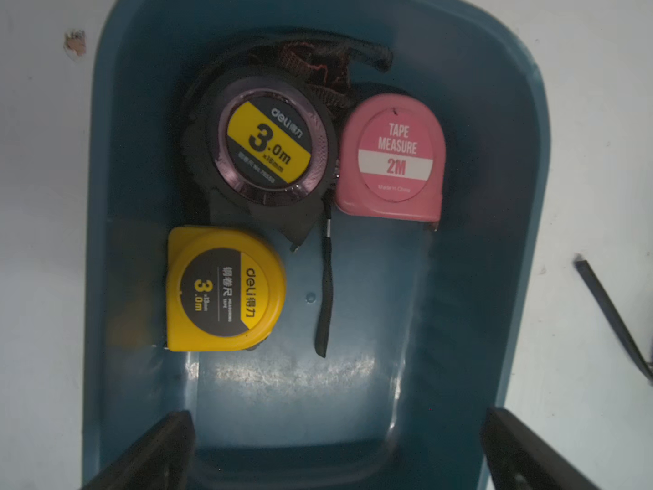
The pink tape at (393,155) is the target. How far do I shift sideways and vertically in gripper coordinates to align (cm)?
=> Right by 3.7 centimetres, up by 5.5 centimetres
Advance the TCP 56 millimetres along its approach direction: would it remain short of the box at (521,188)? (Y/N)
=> Y
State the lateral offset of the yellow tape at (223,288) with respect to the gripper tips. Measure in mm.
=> Left by 44 millimetres
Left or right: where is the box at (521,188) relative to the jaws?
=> Right
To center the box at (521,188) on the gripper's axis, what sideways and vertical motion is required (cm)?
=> Right by 9.3 centimetres, up by 4.5 centimetres
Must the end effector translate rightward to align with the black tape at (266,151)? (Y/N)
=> N
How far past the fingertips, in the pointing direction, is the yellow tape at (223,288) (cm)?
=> 5.5 centimetres
